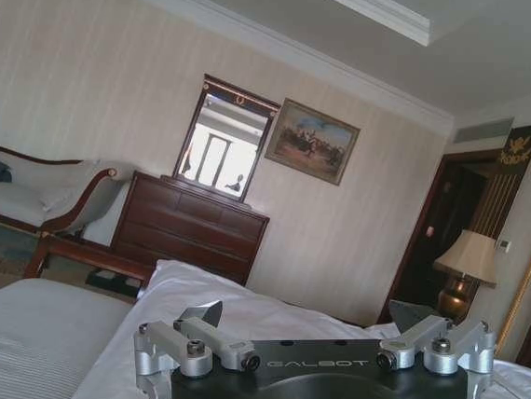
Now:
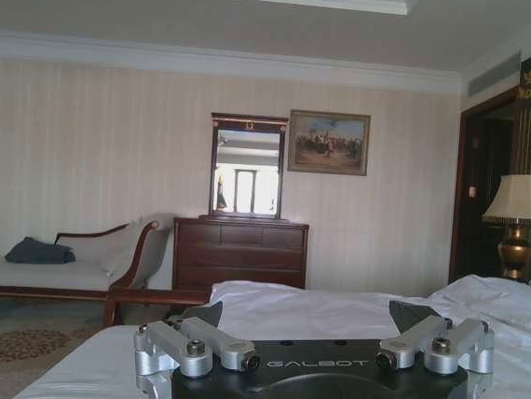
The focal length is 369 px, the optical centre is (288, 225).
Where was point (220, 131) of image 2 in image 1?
[208, 95]
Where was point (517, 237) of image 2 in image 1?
[458, 289]
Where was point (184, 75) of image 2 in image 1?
[188, 25]
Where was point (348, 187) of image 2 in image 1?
[318, 192]
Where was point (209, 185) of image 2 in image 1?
[180, 147]
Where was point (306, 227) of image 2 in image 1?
[267, 219]
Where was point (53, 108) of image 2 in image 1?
[29, 8]
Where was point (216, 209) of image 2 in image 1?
[180, 173]
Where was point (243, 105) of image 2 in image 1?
[239, 77]
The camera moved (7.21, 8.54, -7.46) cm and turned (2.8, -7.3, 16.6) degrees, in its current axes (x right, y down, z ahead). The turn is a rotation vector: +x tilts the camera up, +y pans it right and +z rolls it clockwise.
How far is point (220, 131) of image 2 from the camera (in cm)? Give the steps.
Same point in image 1: (208, 95)
Lens distortion: small
Corrected for the turn = (208, 95) rotated by (-2.8, 7.3, -16.6) degrees = (227, 138)
Disparity in x = 227 − 220 = 7 px, too small to triangulate
Depth by eye ≈ 352.0 cm
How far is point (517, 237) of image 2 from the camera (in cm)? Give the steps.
Same point in image 1: (458, 289)
Lens distortion: small
Corrected for the turn = (458, 289) rotated by (-2.8, 7.3, -16.6) degrees = (535, 250)
Disparity in x = 535 − 517 = 18 px
Pixels from centre = 535 − 288 = 247 px
Depth = (focal length × move right − pixels from centre × move ahead) ÷ disparity = (369 × 7.21 − 247 × (-7.46)) ÷ 18 = (2660.49 − (-1842.62)) ÷ 18 = 4503.11 ÷ 18 = 250.2 cm
